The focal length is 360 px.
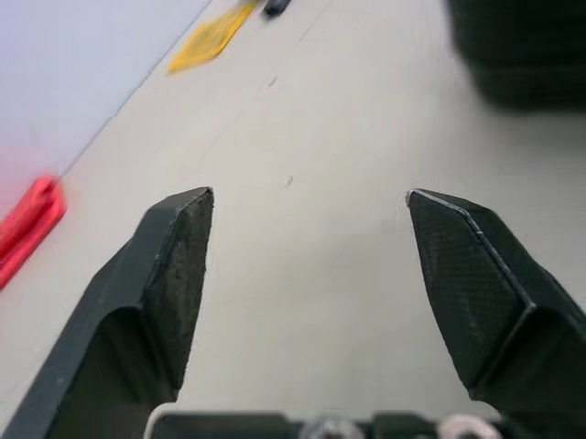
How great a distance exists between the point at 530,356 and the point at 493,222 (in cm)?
2.4

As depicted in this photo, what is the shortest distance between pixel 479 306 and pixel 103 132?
664 millimetres

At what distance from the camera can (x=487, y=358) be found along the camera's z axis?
6.4cm

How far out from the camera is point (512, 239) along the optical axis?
0.066 m

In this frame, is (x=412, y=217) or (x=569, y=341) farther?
(x=412, y=217)

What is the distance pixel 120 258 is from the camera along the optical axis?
0.062 meters

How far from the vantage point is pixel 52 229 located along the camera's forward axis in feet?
1.687

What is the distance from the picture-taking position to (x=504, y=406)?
0.064 meters

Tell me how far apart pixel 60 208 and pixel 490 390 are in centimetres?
60.0

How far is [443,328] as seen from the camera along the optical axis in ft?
0.263

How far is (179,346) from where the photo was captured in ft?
0.226

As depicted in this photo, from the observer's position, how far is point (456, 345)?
0.243 ft

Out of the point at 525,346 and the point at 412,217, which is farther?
the point at 412,217

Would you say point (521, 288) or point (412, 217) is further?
point (412, 217)

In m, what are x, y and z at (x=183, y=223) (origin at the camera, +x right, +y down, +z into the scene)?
(-0.022, 0.001, 0.072)

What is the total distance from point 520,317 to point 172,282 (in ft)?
0.195

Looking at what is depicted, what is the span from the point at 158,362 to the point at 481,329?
0.059 meters

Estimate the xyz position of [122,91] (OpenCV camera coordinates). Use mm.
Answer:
(-285, -212, 594)

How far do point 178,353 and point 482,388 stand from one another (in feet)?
0.191

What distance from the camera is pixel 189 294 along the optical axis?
7.5 cm

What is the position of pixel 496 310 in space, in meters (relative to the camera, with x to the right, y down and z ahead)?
(0.035, 0.016, 0.061)
